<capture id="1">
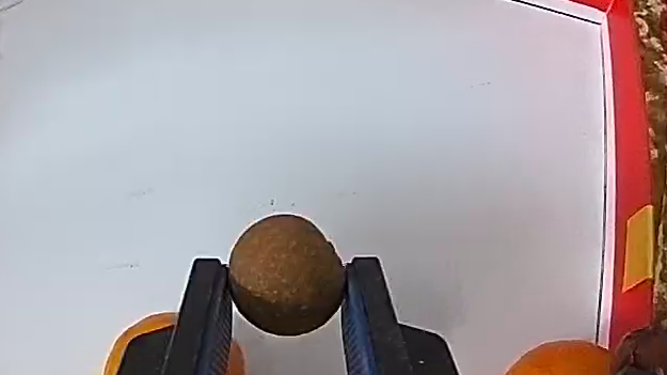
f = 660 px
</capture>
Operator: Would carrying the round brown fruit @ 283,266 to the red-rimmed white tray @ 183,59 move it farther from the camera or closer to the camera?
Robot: farther
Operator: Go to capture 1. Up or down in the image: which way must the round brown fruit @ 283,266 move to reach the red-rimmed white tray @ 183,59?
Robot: up
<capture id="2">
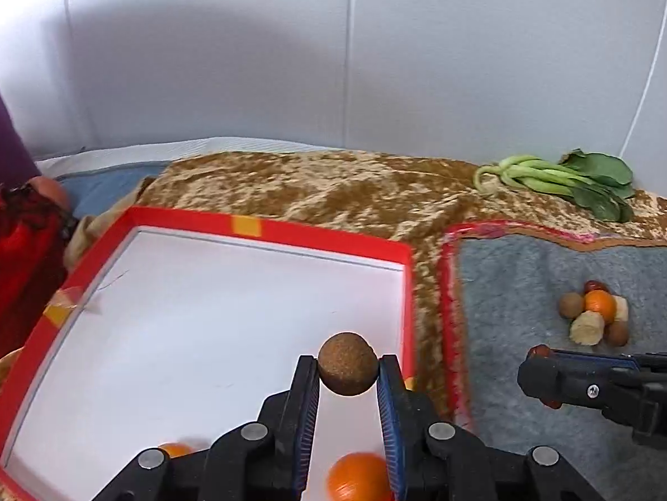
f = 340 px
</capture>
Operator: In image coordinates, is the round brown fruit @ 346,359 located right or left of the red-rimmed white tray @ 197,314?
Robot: right
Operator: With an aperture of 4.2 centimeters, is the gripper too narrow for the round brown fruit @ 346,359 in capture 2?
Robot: nope
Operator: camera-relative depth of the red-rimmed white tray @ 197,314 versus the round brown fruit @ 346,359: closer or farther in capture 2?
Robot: farther
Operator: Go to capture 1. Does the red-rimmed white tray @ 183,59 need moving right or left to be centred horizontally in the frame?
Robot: right
